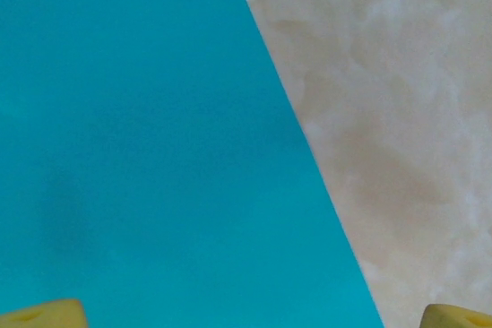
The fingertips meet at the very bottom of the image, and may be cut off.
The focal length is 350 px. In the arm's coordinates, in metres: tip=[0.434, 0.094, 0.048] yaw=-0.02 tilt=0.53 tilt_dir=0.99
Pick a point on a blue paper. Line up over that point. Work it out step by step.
Blue paper: at (147, 185)
Going straight down, the gripper lands at: (226, 287)
Offset right in the image ≈ -0.027 m
Offset up in the image ≈ 0.035 m
Image right, in the arm's axes = (cos(yaw), sin(yaw)) = (cos(-0.02), sin(-0.02)) = (1.000, -0.020)
Image up, in the arm's axes = (-sin(yaw), cos(yaw)) = (0.020, 1.000)
Move = offset right × image right + offset up × image up = -0.027 × (1.000, -0.020) + 0.035 × (0.020, 1.000) = (-0.026, 0.036) m
Goal = tip + move = (0.434, 0.094) + (-0.026, 0.036) = (0.408, 0.130) m
Length of the move = √((-0.026)² + 0.036²) = 0.044 m
Lined up before the move (within 0.02 m)? 0.044 ≥ 0.02, so no
